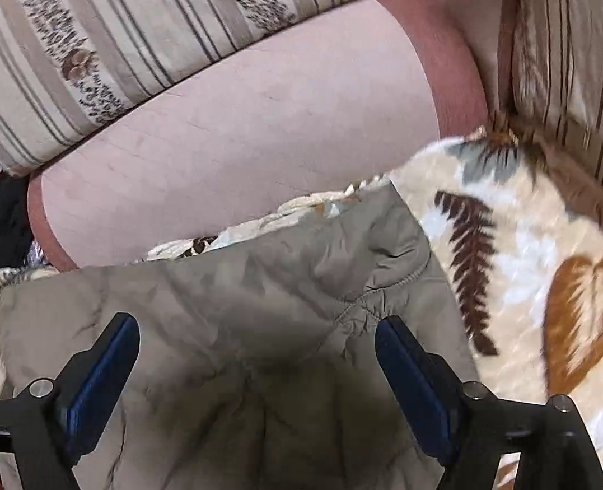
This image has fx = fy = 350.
how far is it pixel column 270, row 194 to pixel column 302, row 43
a: 212 mm
b: 403 mm
Answer:
a
Could you check if pixel column 270, row 194 is closer to the camera than 200 mm?
a: Yes
b: No
Answer:
b
what depth is pixel column 29, row 18 at
a: 143 mm
b: 296 mm
c: 427 mm
d: 205 mm
Answer:
b
Quick check: how far is pixel column 487, row 152 from pixel column 29, row 18?
a: 675 mm
b: 358 mm
Answer:
a
Tell me if pixel column 162, row 223 is nearer to the camera than 1000 mm.
a: No
b: Yes
Answer:
b
Depth reading at pixel column 48, row 46?
a: 198 mm
b: 331 mm
Answer:
b
Taking depth into account, what's the distance between pixel column 359, row 156 and pixel column 162, row 223?
a: 76 mm
b: 151 mm
c: 586 mm
d: 297 mm
Answer:
d
